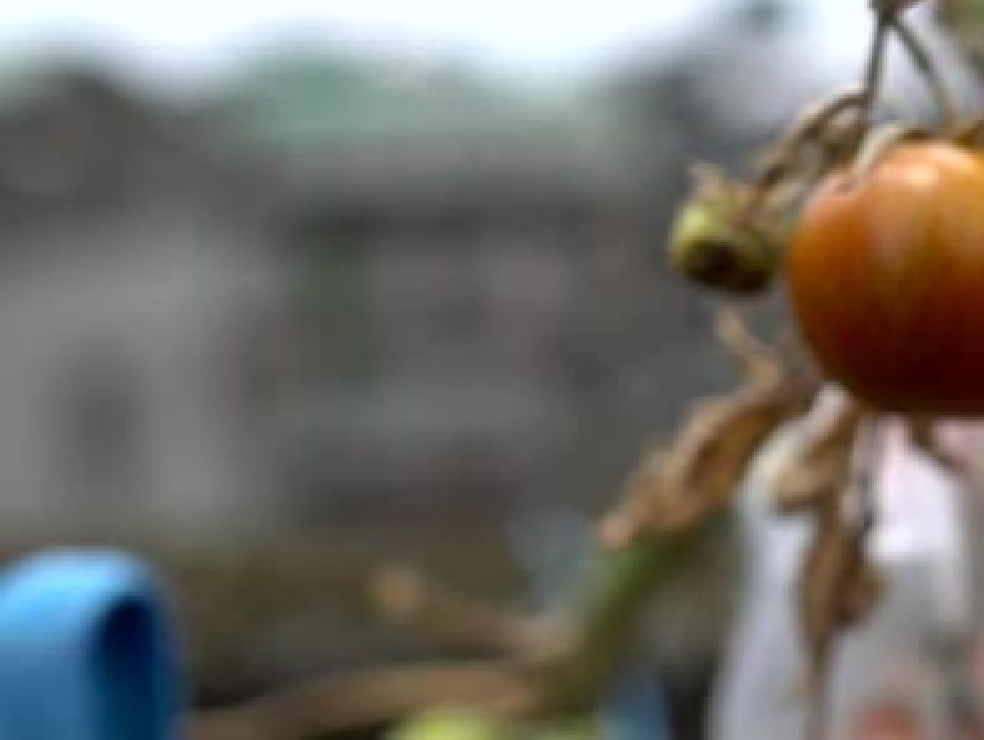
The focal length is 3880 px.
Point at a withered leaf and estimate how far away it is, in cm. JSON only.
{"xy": [710, 446], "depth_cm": 56.7}
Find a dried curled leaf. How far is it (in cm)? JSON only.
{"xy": [835, 556], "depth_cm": 55.0}
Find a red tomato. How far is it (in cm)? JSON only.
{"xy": [945, 281], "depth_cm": 48.0}
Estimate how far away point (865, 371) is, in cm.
48.3
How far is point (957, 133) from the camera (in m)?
0.499
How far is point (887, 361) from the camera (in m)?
0.481
